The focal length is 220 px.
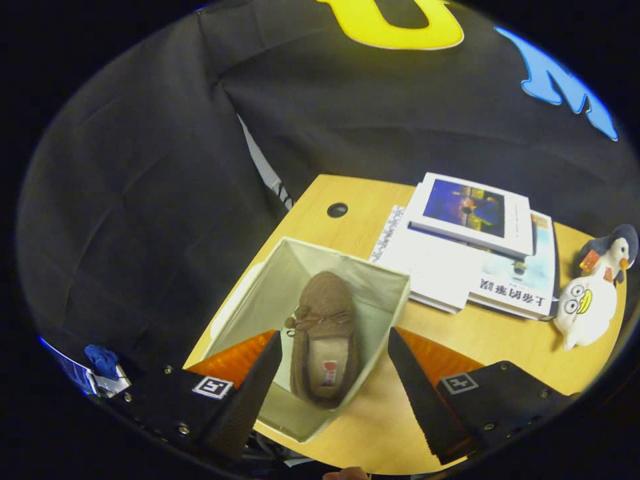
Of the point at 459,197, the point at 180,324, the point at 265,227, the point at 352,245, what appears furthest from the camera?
the point at 265,227

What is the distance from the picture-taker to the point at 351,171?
2.317 feet

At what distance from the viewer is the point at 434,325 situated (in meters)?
0.325

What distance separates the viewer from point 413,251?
359 mm

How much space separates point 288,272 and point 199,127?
751 mm

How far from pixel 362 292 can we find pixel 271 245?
1.111ft

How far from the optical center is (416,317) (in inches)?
13.71

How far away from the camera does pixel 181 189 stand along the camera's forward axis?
26.34 inches

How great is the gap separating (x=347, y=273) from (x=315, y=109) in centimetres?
58.6

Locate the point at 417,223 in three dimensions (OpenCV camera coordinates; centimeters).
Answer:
(17.9, -3.6, 37.7)

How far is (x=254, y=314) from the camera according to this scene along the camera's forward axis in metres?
0.302

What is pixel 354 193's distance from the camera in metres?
0.636

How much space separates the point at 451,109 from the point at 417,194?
0.900ft

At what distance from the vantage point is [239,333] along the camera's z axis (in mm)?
279

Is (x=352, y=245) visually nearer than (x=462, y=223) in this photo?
No

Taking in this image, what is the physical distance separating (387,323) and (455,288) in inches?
5.39

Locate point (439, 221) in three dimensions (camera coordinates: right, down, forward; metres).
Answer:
(0.212, -0.041, 0.351)

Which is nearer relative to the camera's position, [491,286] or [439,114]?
[491,286]

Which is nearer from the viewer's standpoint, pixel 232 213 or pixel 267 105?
pixel 267 105

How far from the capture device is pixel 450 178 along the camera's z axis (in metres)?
0.412

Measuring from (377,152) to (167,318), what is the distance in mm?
1029

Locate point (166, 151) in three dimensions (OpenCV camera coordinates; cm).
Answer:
(-56.1, -37.2, 58.2)

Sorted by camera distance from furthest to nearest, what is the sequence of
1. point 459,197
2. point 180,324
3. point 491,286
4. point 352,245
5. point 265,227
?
point 265,227, point 180,324, point 352,245, point 459,197, point 491,286
